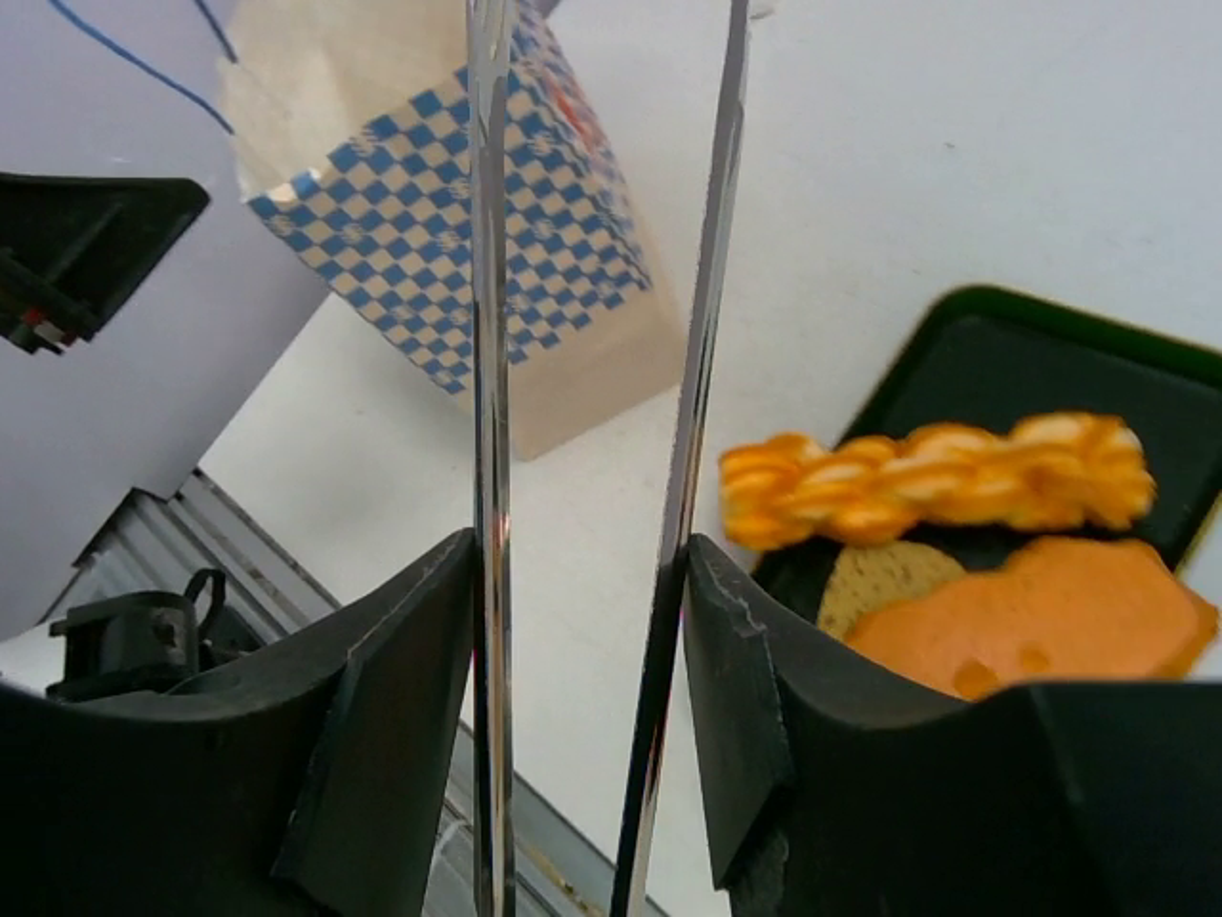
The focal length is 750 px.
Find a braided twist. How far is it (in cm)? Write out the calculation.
Pixel: (1066, 469)
Edges: (720, 493), (1145, 468)
Span in pixels = √((1145 − 720)² + (493 − 468)²) = 426 px
Actual span ≈ 21.8 cm
Depth = focal length × actual span / span in pixels = 750 × 21.8 / 426 = 38.4 cm
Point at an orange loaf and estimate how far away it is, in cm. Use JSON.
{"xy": [1075, 606], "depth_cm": 33.2}
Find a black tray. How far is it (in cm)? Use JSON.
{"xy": [995, 358], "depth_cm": 45.7}
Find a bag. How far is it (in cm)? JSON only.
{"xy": [354, 170], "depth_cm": 35.2}
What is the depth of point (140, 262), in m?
0.319
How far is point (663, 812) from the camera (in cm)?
42.6
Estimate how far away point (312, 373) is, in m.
0.741
